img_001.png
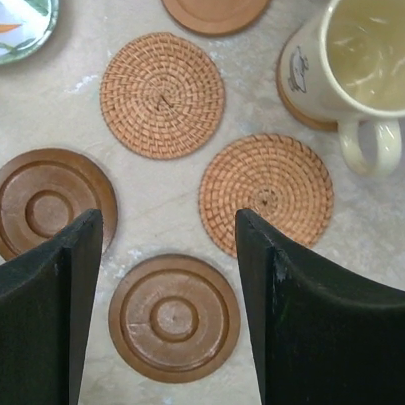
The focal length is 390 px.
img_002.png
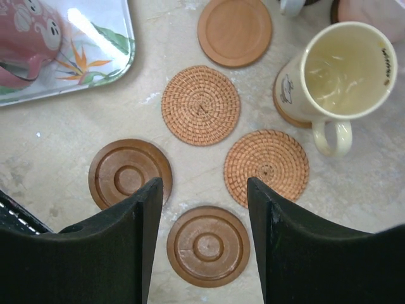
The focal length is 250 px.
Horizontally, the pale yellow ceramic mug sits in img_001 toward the right.
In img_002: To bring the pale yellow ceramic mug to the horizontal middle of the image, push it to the left.
